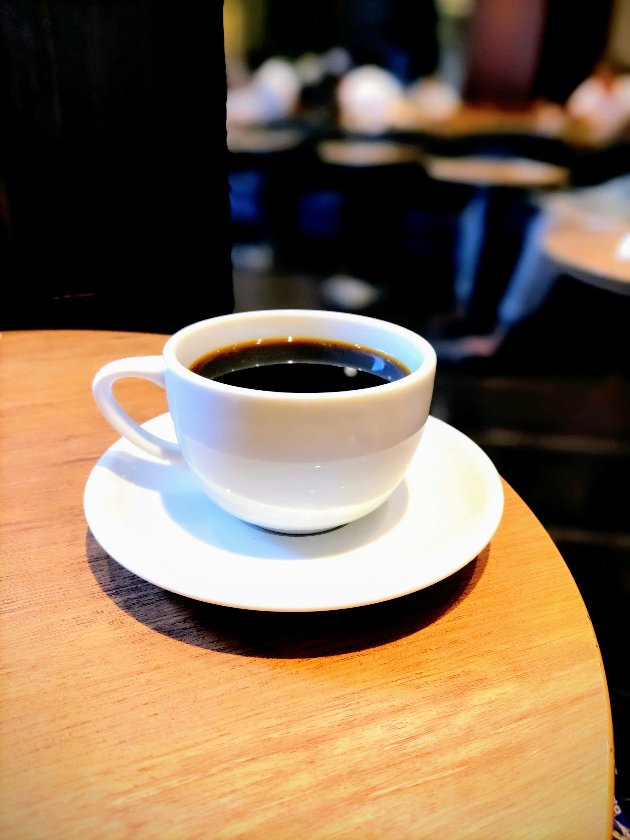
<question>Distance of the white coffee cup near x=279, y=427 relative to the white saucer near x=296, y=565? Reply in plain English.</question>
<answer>As the crow flies, the white saucer near x=296, y=565 to the white coffee cup near x=279, y=427 is 5.2 cm.</answer>
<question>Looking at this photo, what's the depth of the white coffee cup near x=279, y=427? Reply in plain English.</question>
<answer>The white coffee cup near x=279, y=427 lies at roughly 27.6 cm from the camera.</answer>
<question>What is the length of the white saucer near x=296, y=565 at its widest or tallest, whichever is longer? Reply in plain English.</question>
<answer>At full length, the white saucer near x=296, y=565 measures close to 14.7 cm.</answer>
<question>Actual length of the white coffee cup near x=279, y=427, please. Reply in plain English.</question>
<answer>The longest side of the white coffee cup near x=279, y=427 is approximately 11.4 cm.</answer>
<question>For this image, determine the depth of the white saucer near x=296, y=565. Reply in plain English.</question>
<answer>In camera coordinates, the white saucer near x=296, y=565 has a depth of 29.2 cm.</answer>
